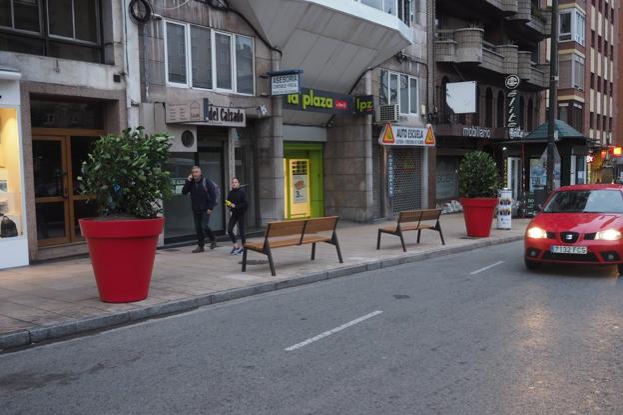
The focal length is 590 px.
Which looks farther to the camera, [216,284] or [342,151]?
[342,151]

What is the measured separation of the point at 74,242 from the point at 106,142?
17.6 feet

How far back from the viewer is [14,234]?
10914mm

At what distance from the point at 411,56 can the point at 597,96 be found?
28.3m

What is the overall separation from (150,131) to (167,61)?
1764 millimetres

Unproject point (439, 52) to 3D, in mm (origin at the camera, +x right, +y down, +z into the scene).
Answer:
(5330, -6429, 24406)

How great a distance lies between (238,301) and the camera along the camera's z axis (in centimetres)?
852

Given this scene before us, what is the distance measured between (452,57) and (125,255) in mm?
19746

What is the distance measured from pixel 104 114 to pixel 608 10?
46.4 meters

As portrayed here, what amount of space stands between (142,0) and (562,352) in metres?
11.2

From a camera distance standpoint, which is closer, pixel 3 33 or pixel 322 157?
pixel 3 33

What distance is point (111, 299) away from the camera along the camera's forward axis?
25.8ft

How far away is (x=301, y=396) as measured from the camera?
458 cm

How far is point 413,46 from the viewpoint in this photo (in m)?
22.7

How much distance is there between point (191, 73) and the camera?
14188 mm

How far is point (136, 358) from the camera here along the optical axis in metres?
5.75

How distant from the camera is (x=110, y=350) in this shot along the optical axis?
6074 mm

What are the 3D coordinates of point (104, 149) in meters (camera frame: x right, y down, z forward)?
(-2.72, -0.76, 7.70)

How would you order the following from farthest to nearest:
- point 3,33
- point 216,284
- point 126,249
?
point 3,33 → point 216,284 → point 126,249

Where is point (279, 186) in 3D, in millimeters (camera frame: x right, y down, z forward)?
(-903, -583, 16344)

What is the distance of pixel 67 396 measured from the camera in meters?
4.75

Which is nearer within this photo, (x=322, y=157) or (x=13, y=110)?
(x=13, y=110)

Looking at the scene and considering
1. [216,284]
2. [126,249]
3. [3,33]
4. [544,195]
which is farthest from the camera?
[544,195]
